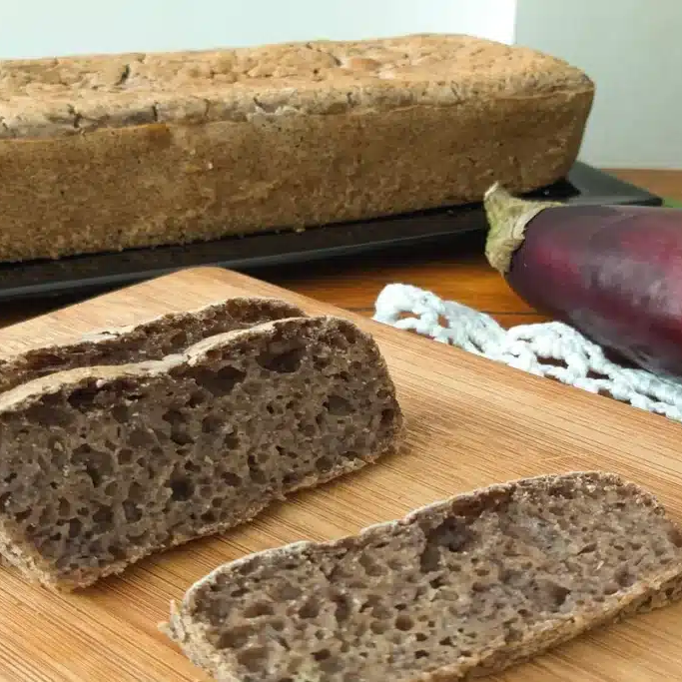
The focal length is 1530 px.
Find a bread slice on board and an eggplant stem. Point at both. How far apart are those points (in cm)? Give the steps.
Bread slice on board: pixel (167, 443), depth: about 35.0 cm
Eggplant stem: pixel (507, 224), depth: about 46.3 cm
Offset across the image: about 10.3 cm
Depth offset = 46.3 - 35.0 = 11.3 cm
Straight-line distance = sqrt(offset across the image^2 + depth offset^2) = sqrt(10.3^2 + 11.3^2) = 15.3 cm
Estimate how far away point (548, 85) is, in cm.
51.4
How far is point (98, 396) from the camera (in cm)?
34.2
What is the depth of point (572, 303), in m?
0.436
